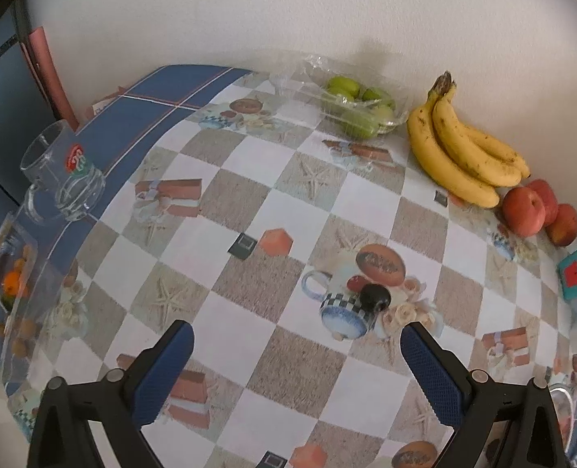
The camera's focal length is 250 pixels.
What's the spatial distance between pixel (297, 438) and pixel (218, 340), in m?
It's about 0.109 metres.
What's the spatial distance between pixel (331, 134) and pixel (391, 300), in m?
It's about 0.226 metres.
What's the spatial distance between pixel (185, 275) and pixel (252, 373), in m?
It's about 0.109 metres.
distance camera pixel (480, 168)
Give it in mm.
Pixel (480, 168) sits about 238 millimetres away.
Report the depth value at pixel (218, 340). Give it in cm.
It's about 19.5 centimetres away.
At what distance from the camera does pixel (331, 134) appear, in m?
I'd say 0.318 metres.
